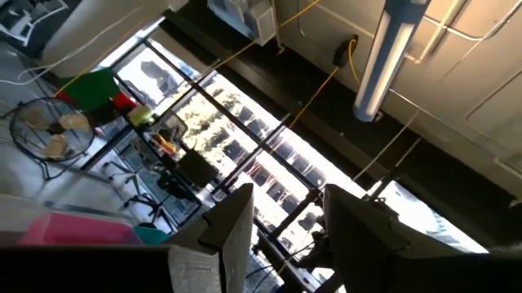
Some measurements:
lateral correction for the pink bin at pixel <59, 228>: left
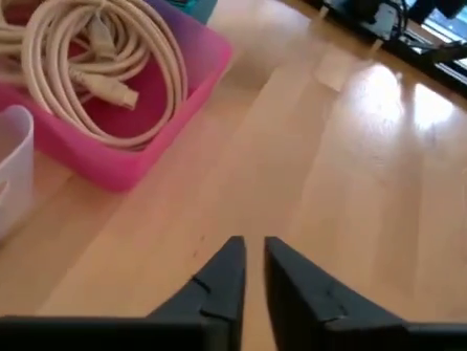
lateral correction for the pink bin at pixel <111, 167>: left
